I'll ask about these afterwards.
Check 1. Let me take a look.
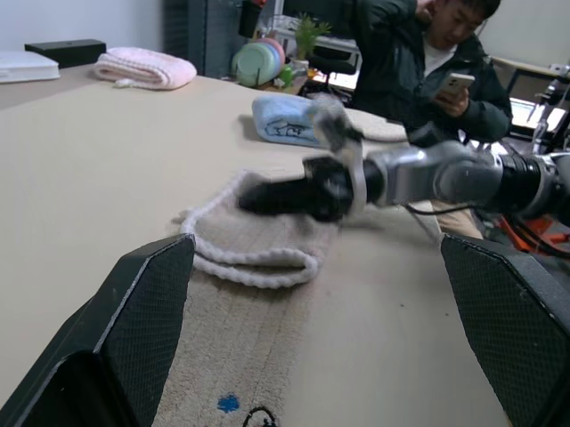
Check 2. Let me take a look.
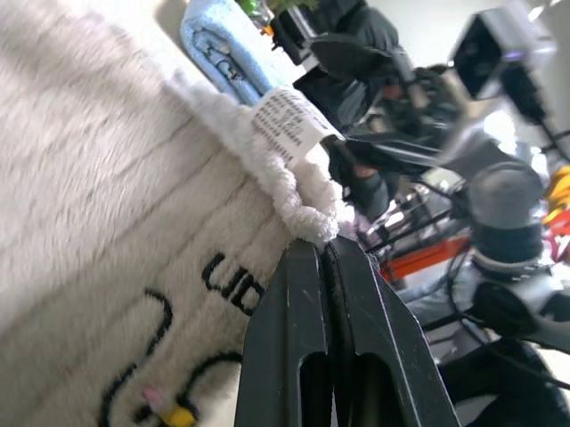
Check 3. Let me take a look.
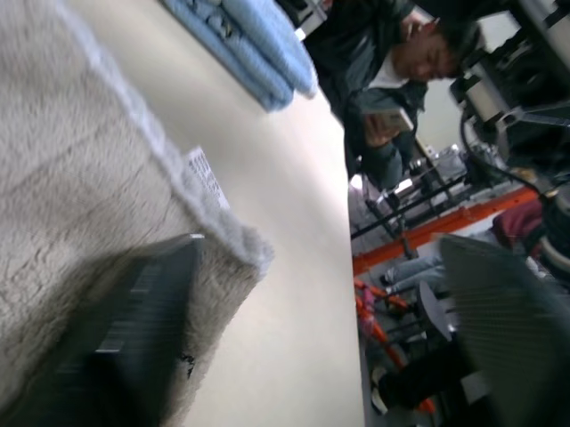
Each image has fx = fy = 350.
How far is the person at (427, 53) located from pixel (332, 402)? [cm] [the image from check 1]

117

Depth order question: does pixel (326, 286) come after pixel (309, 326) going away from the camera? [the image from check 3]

Yes.

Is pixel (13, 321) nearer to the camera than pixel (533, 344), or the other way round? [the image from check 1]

pixel (533, 344)

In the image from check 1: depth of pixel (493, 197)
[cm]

33

